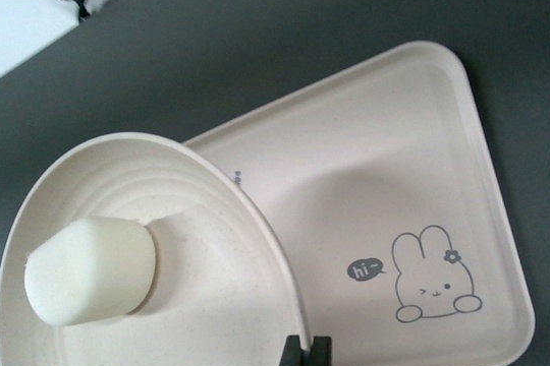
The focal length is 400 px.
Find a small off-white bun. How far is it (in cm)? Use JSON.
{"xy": [92, 272], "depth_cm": 16.3}
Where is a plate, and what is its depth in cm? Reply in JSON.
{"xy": [366, 168], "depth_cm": 28.6}
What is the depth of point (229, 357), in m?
0.179
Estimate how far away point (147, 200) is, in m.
0.188
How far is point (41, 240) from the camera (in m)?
0.201
